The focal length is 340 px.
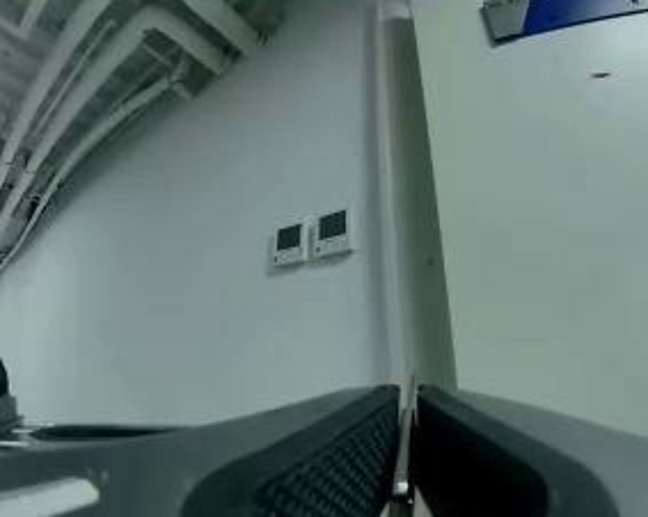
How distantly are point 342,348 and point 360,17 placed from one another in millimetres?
782

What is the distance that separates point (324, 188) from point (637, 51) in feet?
1.95

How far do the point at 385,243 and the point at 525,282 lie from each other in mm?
245

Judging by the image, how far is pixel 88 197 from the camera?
5.650ft

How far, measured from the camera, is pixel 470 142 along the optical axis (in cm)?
43.2

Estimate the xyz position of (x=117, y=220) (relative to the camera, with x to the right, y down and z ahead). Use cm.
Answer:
(-82.9, -13.3, 134.2)

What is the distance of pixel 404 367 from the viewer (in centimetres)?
49.3

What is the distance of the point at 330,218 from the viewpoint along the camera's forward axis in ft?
2.11

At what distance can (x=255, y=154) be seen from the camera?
0.85 m

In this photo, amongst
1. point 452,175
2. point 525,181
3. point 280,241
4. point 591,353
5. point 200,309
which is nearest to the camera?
point 591,353

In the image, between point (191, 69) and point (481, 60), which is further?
point (191, 69)

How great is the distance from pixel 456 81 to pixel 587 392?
18.61 inches

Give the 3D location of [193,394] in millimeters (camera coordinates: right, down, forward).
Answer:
(-312, 319, 805)

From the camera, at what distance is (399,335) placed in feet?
1.67

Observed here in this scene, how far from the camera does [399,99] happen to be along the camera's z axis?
605 mm

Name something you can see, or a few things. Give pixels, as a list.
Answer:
- key (399, 474)

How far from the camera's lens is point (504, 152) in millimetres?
400

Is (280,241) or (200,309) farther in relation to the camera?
(200,309)
